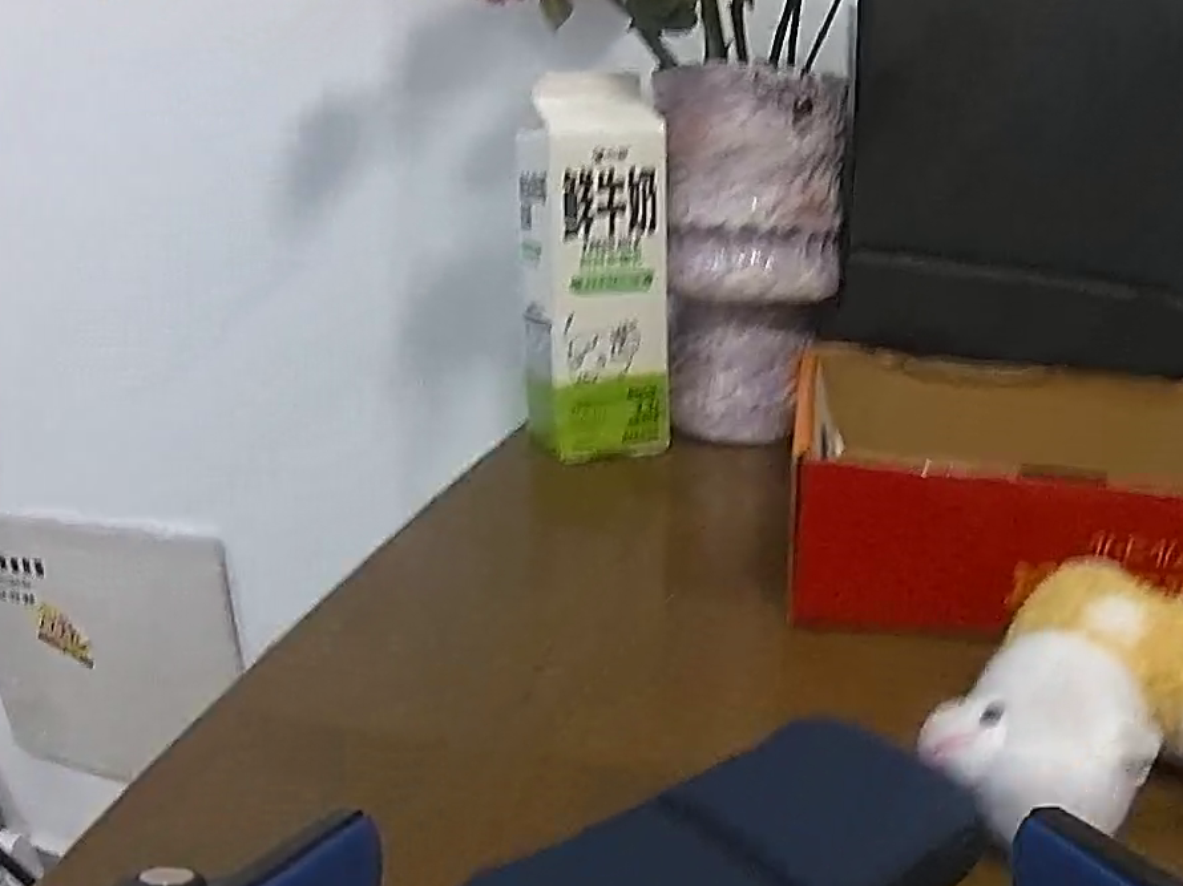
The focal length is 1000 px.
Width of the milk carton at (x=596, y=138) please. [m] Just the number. 0.083
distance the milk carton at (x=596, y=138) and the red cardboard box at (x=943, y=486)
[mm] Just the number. 304
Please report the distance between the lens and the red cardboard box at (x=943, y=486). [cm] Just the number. 36.4
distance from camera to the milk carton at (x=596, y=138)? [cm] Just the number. 52.1
